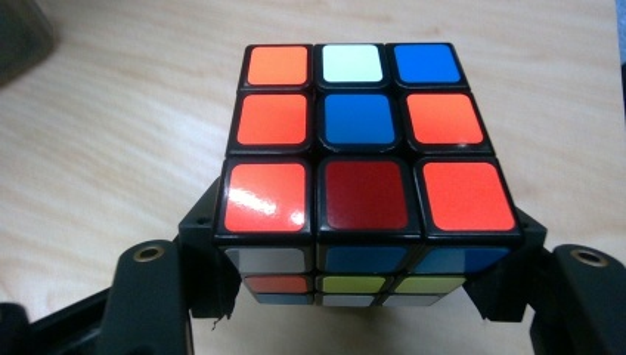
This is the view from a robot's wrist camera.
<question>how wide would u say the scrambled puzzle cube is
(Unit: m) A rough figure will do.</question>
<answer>0.05m</answer>
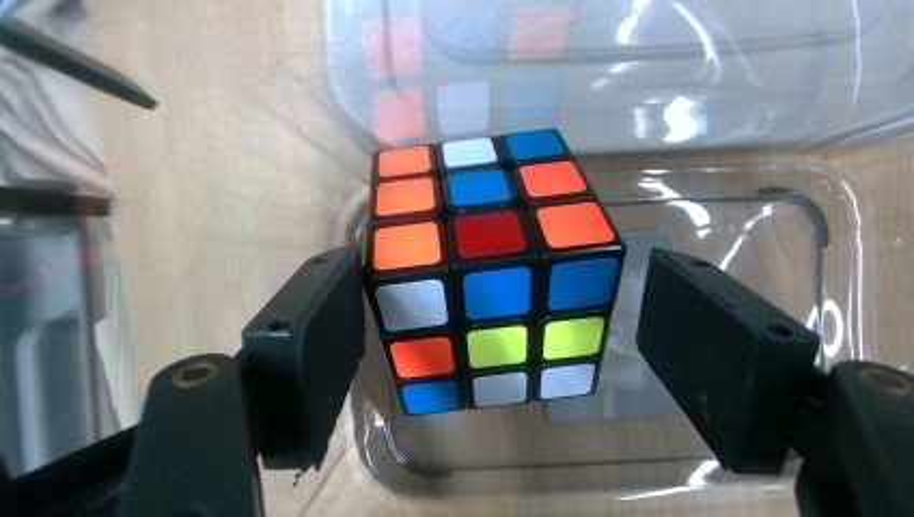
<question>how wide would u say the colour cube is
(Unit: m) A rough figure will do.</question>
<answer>0.04m</answer>
